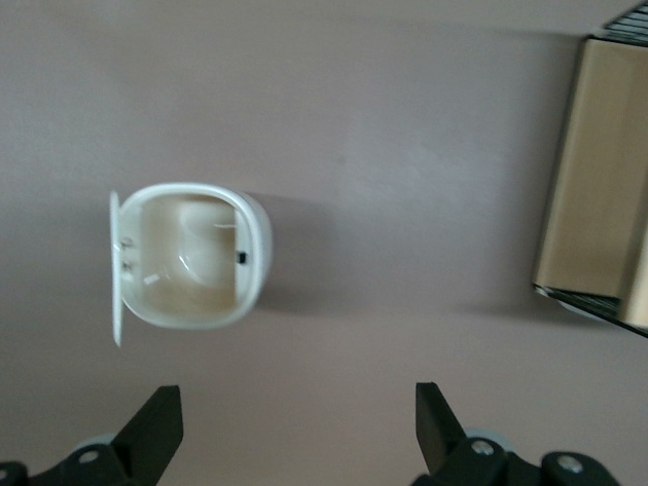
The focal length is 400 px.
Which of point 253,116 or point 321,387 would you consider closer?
point 253,116

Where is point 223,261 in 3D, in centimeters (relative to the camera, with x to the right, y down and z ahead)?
(-11.7, 2.2, 46.6)

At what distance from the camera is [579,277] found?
44.2 cm

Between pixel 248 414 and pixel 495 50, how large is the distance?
533 millimetres

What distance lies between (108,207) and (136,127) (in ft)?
0.33

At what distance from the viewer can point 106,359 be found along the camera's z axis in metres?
0.50

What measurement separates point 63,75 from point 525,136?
1.762ft

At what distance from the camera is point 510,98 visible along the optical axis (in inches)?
17.89

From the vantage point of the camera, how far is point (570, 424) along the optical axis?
0.51 m

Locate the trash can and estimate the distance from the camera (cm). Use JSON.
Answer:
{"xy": [200, 254], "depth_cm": 46.5}

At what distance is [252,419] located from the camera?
510mm

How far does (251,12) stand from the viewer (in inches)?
17.38

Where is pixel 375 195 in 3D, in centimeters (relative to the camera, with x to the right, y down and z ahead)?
(6.2, -5.6, 47.1)

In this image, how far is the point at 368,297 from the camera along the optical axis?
1.602 ft

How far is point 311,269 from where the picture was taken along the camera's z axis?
0.48m

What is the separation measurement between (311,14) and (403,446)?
21.34 inches

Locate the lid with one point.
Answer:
(114, 269)

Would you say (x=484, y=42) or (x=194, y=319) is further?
(x=484, y=42)

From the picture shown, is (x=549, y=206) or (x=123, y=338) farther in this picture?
(x=123, y=338)
